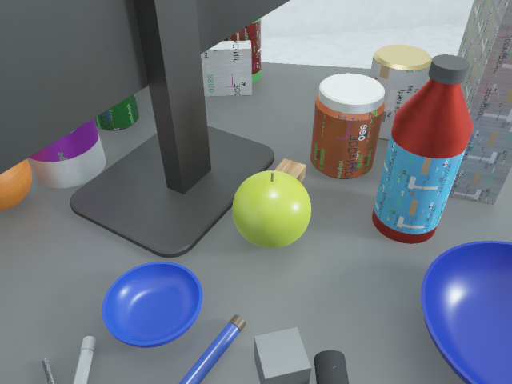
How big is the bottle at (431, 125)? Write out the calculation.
Physical size ≈ 19.0 cm
Opposite edges: (391, 238), (457, 56)
Size in the image = √((457 - 391)² + (238 - 56)²) = 194 px
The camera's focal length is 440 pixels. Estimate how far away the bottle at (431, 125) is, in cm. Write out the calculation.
Depth = focal length × physical size / size in the image = 440 × 19.0 / 194 = 43.1 cm
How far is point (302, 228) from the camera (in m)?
0.431
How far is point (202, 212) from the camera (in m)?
0.488
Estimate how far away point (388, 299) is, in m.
0.411
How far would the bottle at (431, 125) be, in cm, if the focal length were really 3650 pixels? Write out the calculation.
Depth = focal length × physical size / size in the image = 3650 × 19.0 / 194 = 357.5 cm
